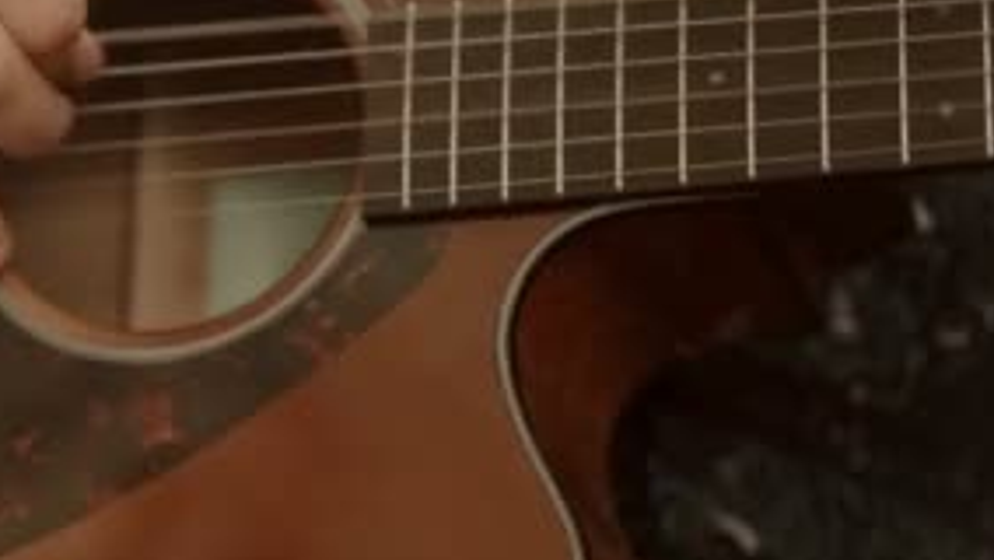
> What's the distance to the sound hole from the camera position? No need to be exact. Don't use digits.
thirty-six inches
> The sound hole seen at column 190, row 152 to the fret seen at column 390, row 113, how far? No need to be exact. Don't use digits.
three inches
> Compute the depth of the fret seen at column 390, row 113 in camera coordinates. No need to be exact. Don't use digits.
thirty-three inches
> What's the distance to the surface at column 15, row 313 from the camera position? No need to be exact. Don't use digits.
thirty-five inches
